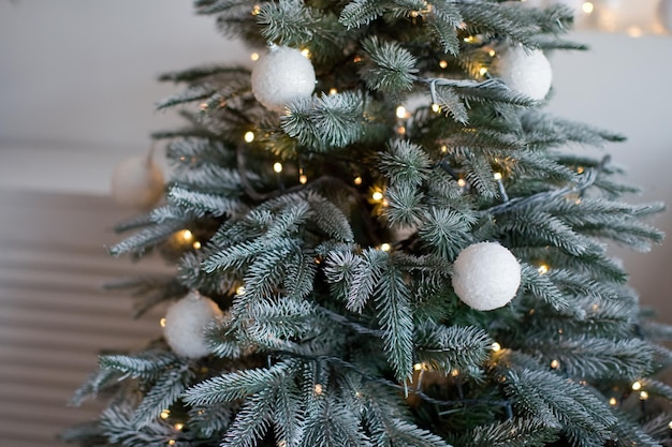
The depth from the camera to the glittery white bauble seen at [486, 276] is 110 cm.
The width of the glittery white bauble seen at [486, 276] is 8 cm.
